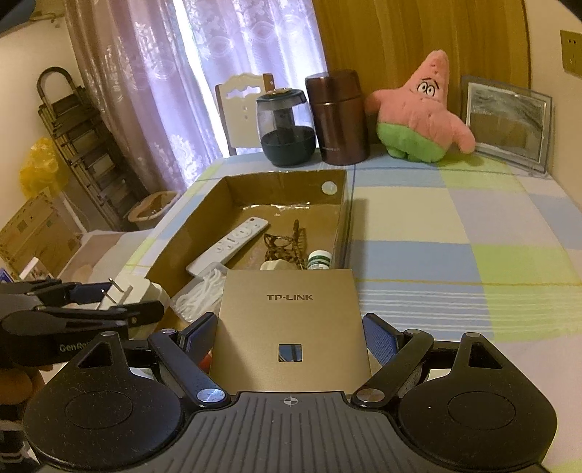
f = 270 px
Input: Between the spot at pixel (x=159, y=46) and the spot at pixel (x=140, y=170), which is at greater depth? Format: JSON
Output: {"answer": "spot at pixel (x=140, y=170)"}
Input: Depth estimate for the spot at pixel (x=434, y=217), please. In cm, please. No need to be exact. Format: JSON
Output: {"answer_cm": 36}
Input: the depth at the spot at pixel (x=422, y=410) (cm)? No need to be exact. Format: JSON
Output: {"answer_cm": 5}
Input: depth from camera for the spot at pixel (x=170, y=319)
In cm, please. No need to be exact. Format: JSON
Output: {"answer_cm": 31}
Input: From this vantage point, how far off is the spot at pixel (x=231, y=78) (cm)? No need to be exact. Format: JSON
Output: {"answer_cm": 112}
